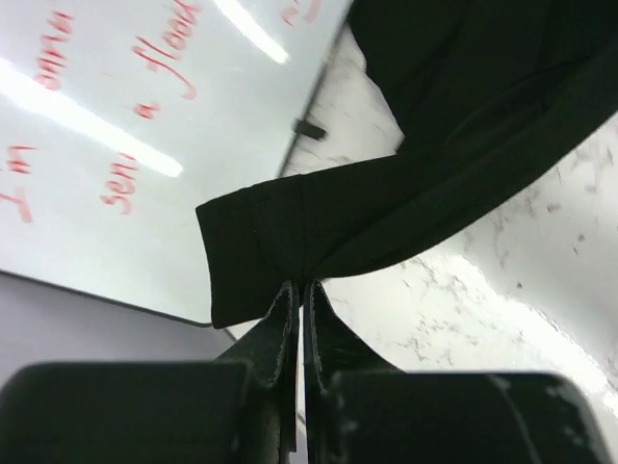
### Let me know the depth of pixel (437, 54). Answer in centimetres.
roughly 37.5 cm

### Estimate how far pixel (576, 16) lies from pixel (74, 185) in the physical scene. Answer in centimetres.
roughly 46.7 cm

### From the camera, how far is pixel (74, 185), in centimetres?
roughly 40.3 cm

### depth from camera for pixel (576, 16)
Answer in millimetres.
roughly 319 mm

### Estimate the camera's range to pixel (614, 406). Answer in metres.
roughly 0.347 m

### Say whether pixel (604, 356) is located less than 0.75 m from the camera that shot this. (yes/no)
yes

